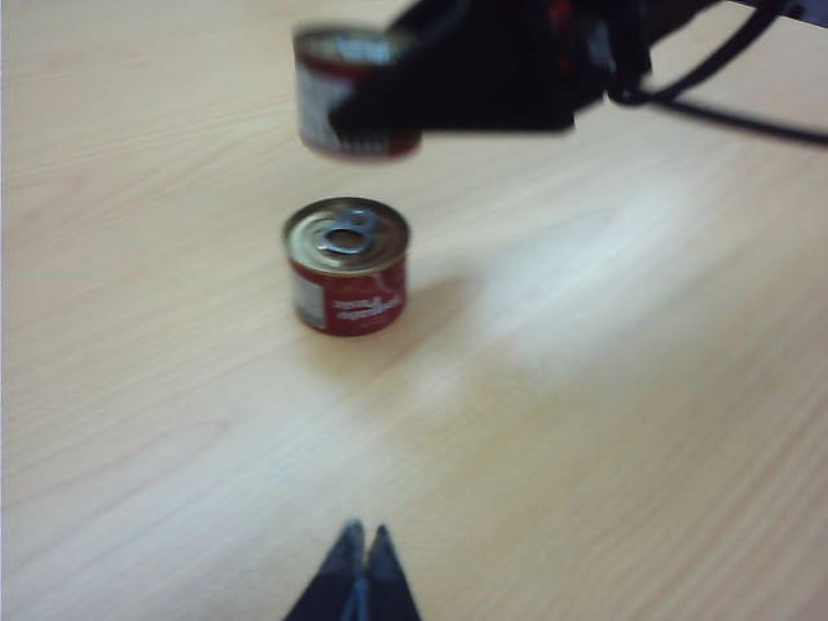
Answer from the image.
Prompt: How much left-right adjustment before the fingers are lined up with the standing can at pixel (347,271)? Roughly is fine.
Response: 1 inch to the left.

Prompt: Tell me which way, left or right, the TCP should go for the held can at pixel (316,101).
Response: Left.

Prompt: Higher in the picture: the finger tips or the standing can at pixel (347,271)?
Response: The standing can at pixel (347,271) is higher in the picture.

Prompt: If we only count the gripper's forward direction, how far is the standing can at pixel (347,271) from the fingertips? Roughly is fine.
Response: Around 6 inches.

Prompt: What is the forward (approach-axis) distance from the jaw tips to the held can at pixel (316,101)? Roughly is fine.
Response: Around 7 inches.

